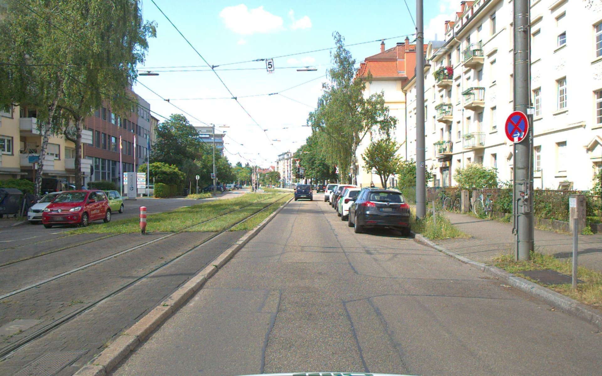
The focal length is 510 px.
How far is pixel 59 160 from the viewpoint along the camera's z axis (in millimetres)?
47839

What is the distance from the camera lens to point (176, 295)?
6711mm

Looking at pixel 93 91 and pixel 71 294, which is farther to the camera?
pixel 93 91

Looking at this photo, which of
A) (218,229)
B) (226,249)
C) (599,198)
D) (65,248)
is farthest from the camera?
(218,229)

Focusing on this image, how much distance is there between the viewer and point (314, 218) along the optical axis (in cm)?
2214

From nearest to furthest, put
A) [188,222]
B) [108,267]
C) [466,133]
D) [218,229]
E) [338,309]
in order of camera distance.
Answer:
[338,309]
[108,267]
[218,229]
[188,222]
[466,133]

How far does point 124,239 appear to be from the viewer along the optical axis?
13989mm

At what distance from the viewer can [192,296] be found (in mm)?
6979

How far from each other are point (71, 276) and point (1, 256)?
11.8 ft

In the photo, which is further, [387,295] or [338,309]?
[387,295]

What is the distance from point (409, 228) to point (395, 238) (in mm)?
1818

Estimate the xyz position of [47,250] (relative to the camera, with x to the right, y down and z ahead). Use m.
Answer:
(-6.07, 1.47, 11.88)

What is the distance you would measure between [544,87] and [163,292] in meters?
27.4

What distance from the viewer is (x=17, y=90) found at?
1028 inches

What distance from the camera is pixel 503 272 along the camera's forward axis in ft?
29.5

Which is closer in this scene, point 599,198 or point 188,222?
point 599,198

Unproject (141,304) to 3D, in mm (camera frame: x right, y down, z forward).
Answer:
(-2067, 1432, 6350)

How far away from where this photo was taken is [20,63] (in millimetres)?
24932

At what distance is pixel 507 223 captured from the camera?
17.4 m

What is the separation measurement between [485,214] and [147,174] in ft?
162

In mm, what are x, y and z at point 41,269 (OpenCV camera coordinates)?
(-4811, 1464, 9207)

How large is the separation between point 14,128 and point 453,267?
40.9 metres

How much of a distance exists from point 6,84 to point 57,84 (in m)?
2.40
